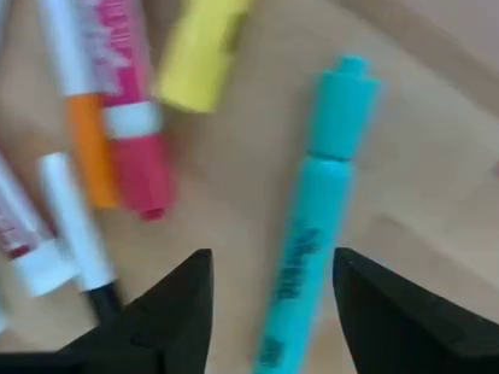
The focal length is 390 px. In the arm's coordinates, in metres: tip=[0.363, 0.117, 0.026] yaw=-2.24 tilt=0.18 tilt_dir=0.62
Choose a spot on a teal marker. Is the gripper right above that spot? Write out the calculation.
Teal marker: pixel (309, 275)
Where the gripper would land: (285, 242)
Gap right in the image ≈ 0.008 m
Gap up in the image ≈ -0.010 m
Image right, in the arm's axes = (cos(yaw), sin(yaw)) = (cos(-2.24), sin(-2.24)) = (-0.620, -0.784)
Image up, in the arm's axes = (-sin(yaw), cos(yaw)) = (0.784, -0.620)
Move = gap right × image right + gap up × image up = 0.008 × (-0.620, -0.784) + (-0.010) × (0.784, -0.620) = (-0.013, 0.000) m
Goal = tip + move = (0.363, 0.117) + (-0.013, 0.000) = (0.350, 0.117) m
Distance to move = √((-0.013)² + 0.000²) = 0.013 m
Lined up (within 0.02 m)? 0.013 < 0.02, so yes
